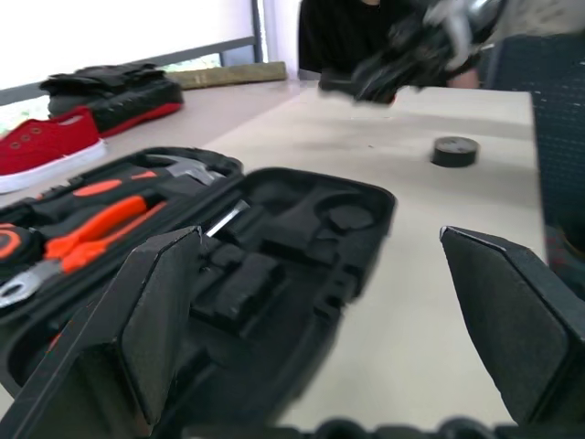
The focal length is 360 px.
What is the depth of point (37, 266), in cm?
22.1
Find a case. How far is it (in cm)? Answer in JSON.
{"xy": [259, 292], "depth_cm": 20.5}
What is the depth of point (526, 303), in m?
0.068
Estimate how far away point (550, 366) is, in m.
0.062
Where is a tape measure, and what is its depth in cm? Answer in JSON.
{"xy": [453, 151], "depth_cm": 37.8}
